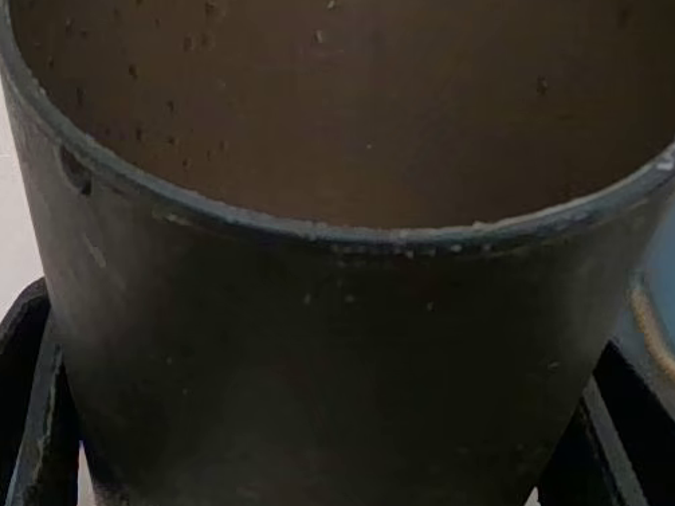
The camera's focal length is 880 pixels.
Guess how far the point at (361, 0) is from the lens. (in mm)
137 mm
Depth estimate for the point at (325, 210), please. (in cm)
15.3 cm
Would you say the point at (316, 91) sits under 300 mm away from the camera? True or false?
True
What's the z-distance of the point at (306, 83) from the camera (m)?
0.145 m
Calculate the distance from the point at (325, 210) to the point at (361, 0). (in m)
0.035 m
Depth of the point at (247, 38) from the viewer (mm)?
137 mm
